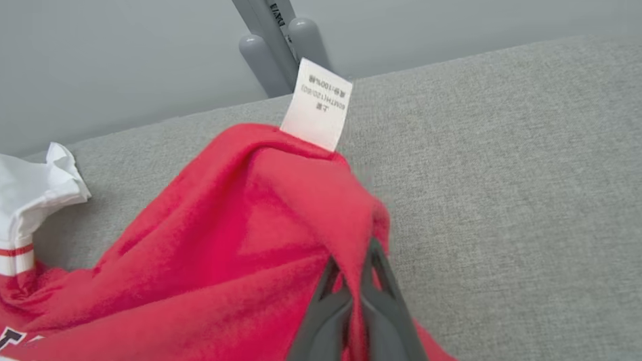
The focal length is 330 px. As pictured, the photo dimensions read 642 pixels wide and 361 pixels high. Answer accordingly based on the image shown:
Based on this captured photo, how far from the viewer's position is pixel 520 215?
6.11 inches

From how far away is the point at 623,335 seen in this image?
12.2cm

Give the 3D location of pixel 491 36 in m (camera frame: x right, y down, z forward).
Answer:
(0.245, -0.208, 0.465)

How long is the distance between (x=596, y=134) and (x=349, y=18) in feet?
1.179

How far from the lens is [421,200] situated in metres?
0.171

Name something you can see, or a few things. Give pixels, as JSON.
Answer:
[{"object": "garment", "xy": [224, 273]}]

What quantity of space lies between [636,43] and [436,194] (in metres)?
0.178

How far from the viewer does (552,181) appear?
6.30 inches

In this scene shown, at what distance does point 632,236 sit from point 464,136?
0.305ft

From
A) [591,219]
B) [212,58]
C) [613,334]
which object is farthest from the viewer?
[212,58]

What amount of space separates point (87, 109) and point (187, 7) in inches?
11.46

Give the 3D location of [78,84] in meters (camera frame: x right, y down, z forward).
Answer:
(-0.365, -0.145, 0.529)

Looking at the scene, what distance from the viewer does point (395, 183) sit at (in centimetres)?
18.0

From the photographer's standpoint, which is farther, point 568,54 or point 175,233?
point 568,54

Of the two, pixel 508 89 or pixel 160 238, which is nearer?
pixel 160 238

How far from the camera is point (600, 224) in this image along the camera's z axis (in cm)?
14.4

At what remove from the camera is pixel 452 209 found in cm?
16.5

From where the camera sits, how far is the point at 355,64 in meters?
0.525
